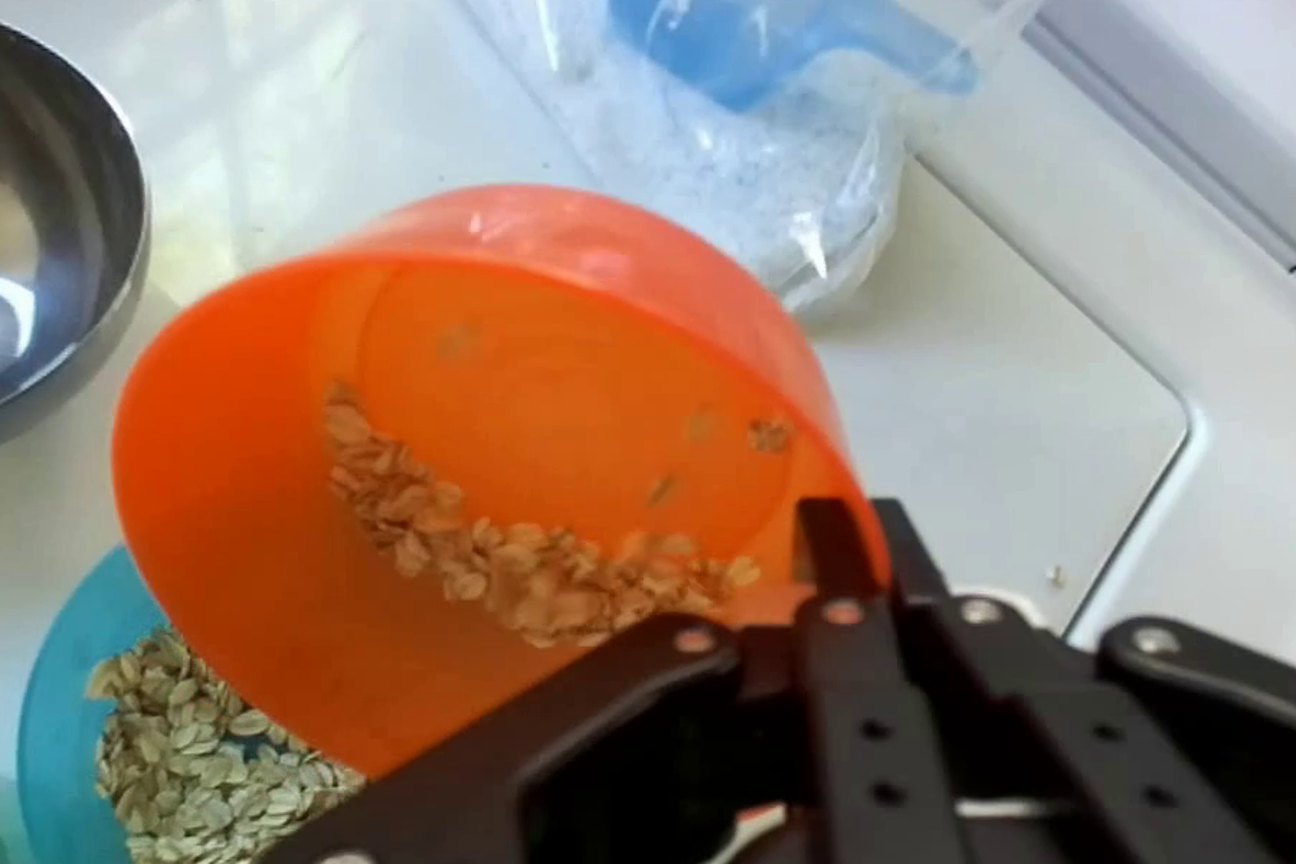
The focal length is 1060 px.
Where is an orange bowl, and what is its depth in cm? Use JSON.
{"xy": [550, 337], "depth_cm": 18.2}
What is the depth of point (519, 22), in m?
0.36
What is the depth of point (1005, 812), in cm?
9.6
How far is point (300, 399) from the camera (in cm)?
18.6
